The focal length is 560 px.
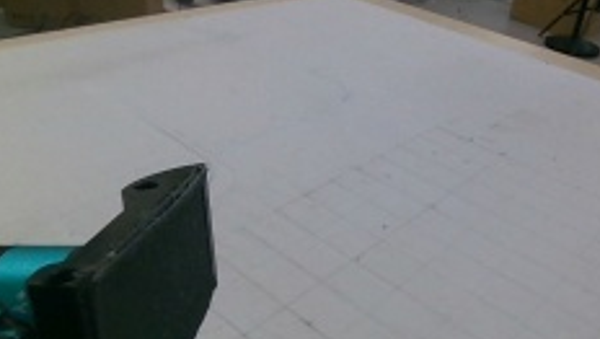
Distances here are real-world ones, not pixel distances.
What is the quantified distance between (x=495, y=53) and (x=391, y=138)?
0.215m

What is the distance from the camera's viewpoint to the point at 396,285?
226 mm

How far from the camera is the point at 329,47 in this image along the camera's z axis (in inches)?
18.46

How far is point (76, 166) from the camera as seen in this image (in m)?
0.291

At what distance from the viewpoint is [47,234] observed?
247 mm

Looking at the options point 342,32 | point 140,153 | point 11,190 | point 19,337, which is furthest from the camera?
point 342,32

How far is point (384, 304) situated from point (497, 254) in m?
0.065

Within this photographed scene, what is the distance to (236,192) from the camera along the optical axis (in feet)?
0.913

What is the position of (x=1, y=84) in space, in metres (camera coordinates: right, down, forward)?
(-0.178, -0.052, 0.368)

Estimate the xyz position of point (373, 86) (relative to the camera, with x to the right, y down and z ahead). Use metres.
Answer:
(0.054, -0.060, 0.403)

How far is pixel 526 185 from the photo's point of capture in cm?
29.7

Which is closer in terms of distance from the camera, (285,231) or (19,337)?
(19,337)

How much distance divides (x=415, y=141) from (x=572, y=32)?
270.8cm

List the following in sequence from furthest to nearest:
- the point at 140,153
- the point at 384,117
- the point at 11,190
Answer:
1. the point at 384,117
2. the point at 140,153
3. the point at 11,190

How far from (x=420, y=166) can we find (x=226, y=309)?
0.471 ft

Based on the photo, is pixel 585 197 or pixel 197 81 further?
pixel 197 81

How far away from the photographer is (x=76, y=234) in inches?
9.74

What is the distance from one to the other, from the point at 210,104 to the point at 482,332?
22.3 centimetres

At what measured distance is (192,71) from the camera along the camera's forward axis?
40.5 centimetres

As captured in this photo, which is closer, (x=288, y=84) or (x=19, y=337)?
(x=19, y=337)

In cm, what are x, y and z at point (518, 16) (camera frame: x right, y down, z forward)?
(117.3, -82.1, 287.3)

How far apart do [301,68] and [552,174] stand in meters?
0.199

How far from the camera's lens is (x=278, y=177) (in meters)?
0.292
